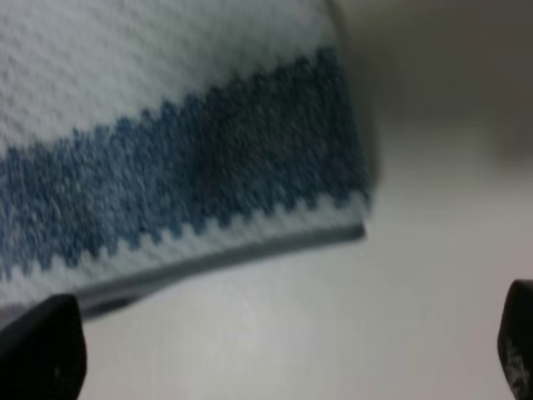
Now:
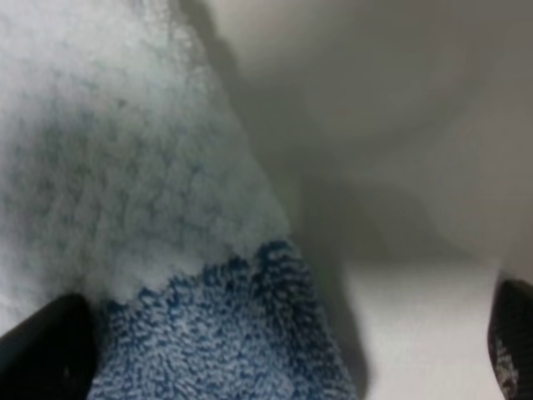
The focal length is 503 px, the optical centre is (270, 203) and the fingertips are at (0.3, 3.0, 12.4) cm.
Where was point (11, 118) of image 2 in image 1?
out of view
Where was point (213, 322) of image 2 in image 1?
[279, 108]
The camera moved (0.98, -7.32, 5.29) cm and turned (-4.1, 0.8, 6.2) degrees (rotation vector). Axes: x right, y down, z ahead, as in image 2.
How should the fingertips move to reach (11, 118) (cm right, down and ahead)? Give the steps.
Match in image 1: out of view, so can't triangulate
Depth ≈ 10.8 cm
Right of the camera = (x - centre x) * depth / focal length = (11 - 270) * 10.8 / 503 = -5.6 cm
Down from the camera = (y - centre y) * depth / focal length = (118 - 203) * 10.8 / 503 = -1.8 cm
Offset = (right, down, depth) - fingertips = (-5.6, -1.8, 10.8) - (0.3, 3.0, 12.4) = (-5.9, -4.8, -1.6) cm
Would closing now pinch that exact spot? no
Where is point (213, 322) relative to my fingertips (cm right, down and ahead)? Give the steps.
Match in image 1: (279, 108)
Lens distortion: small
With the camera's turn undone = (279, 108) rotated by (4.1, -0.8, -6.2) degrees = (260, 70)
Parallax in y = 70 - 322 = -252 px
Pixels from centre = 70 - 203 = -133 px
Depth = (focal length * move down - pixels from centre * move ahead) / parallax = (503 * (-7.32) - (-133) * 5.29) / (-252) = (-3681.96 - (-703.57)) / (-252) = -2978.39 / (-252) = 11.8 cm
Right of the camera = (x - centre x) * depth / focal length = (213 - 270) * 11.8 / 503 = -1.3 cm
Down from the camera = (y - centre y) * depth / focal length = (322 - 203) * 11.8 / 503 = 2.8 cm
Offset = (right, down, depth) - fingertips = (-1.3, 2.8, 11.8) - (0.3, 3.0, 12.4) = (-1.6, -0.2, -0.6) cm
Would closing now pinch that exact spot? yes
